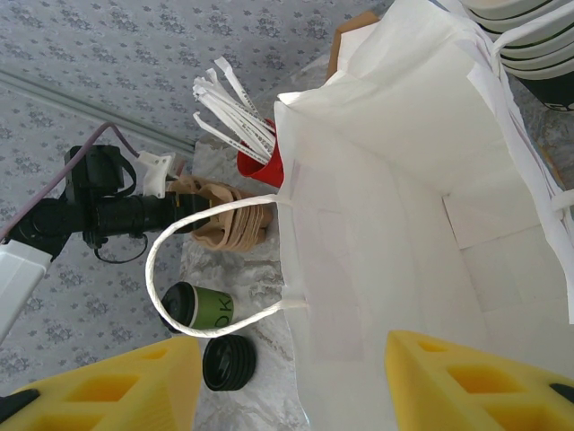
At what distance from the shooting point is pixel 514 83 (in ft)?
1.272

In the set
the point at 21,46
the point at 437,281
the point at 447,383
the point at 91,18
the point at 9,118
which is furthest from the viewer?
the point at 9,118

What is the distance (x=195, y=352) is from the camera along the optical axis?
90 millimetres

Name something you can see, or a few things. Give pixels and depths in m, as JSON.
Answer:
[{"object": "white paper bag", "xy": [385, 180], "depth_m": 0.312}]

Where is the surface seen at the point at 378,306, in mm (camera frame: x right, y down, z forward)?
(61, 61, 236)

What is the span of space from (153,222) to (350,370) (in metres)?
0.417

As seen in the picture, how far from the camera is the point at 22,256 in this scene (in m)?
0.411

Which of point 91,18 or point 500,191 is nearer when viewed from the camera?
point 500,191

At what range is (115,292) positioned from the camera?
0.833m

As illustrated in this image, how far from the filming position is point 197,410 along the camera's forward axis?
0.689 meters

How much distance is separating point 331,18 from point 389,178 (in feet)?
1.382

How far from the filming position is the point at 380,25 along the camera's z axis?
0.190 meters

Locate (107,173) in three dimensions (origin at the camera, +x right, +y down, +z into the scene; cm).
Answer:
(-25.2, -5.9, 48.5)

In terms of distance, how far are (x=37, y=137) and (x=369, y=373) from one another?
88.6cm

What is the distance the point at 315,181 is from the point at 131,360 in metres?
0.184

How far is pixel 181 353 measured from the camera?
3.15 inches

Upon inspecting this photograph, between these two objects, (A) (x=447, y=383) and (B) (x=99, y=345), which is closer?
(A) (x=447, y=383)

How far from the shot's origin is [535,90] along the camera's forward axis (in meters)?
0.309
